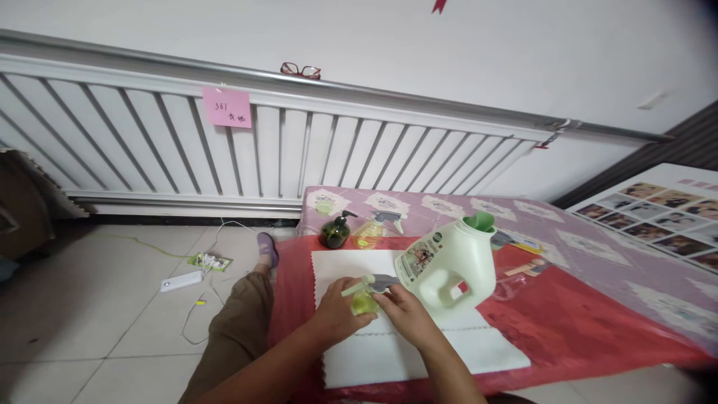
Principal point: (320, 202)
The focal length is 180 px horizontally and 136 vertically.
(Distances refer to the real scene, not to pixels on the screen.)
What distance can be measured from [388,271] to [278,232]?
851mm

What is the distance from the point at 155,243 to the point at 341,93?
1.358 meters

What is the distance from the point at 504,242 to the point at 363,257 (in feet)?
1.132

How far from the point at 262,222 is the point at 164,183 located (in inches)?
23.10

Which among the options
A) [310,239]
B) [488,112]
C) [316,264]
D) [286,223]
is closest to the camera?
[316,264]

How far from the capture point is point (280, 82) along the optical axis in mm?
569

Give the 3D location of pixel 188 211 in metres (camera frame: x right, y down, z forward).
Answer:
(-0.751, 0.065, 1.006)

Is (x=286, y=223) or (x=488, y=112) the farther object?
(x=286, y=223)

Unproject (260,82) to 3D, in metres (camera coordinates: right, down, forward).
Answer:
(-0.189, -0.505, 0.557)

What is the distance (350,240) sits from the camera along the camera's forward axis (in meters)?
0.573

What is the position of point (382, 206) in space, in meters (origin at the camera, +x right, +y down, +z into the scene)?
(0.281, 0.022, 0.799)

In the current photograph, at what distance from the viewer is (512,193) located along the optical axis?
1.162m

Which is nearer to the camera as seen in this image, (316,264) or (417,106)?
(316,264)

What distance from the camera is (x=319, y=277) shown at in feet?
1.404

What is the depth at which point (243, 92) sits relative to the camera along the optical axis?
22.32 inches

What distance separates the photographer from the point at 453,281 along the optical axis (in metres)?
0.367

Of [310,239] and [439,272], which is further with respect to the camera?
[310,239]

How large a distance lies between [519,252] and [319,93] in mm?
1016

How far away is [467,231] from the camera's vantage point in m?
0.315

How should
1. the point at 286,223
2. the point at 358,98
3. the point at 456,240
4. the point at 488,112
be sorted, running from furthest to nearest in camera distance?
the point at 286,223, the point at 488,112, the point at 358,98, the point at 456,240

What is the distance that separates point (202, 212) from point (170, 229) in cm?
31.7

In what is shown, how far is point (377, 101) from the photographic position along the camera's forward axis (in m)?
0.627

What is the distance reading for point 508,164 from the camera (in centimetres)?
96.6
